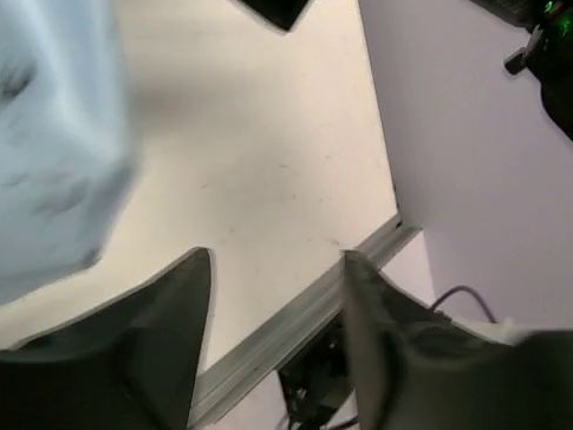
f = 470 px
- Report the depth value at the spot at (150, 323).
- About 9.0 cm.
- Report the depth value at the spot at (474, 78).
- About 63.5 cm.
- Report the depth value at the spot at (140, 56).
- About 37.3 cm.
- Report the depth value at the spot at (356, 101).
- About 62.9 cm.
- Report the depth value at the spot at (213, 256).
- About 43.1 cm.
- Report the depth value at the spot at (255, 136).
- About 47.6 cm.
